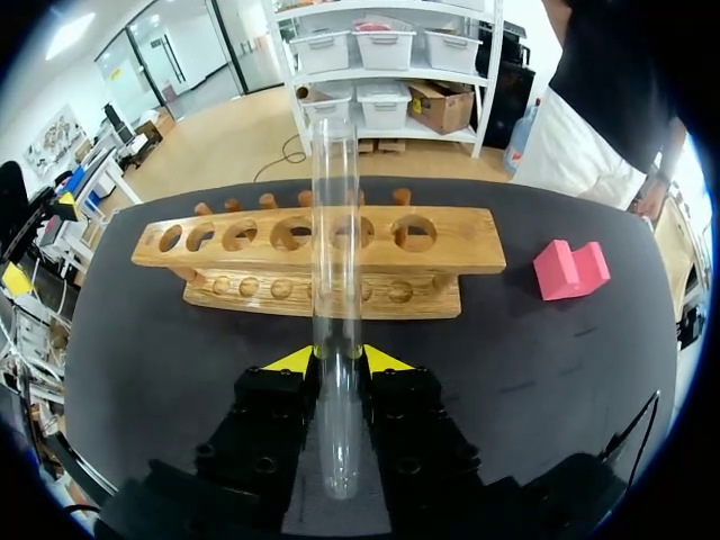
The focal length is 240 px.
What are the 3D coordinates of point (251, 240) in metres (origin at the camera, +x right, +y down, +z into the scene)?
(-0.052, -0.012, 0.125)

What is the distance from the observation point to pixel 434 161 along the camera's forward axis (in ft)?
4.401

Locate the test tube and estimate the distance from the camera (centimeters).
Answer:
[335, 281], 9.6 centimeters

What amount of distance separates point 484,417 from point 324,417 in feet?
0.416

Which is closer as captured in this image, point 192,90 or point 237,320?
point 237,320

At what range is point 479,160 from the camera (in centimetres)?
131.7

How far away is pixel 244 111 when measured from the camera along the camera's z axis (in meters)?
2.152

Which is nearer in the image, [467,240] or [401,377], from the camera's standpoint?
[401,377]

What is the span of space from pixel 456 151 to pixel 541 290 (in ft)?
5.101

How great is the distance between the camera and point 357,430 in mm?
85

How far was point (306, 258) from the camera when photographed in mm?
102

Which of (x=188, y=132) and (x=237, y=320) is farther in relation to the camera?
(x=188, y=132)

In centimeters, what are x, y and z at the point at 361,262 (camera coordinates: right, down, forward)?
(0.7, 0.0, 10.0)

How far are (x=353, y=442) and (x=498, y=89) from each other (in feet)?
5.711

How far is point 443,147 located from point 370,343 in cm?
162.9

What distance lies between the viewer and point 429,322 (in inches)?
6.61

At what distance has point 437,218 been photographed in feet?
0.354

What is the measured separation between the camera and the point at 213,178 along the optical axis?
1591mm
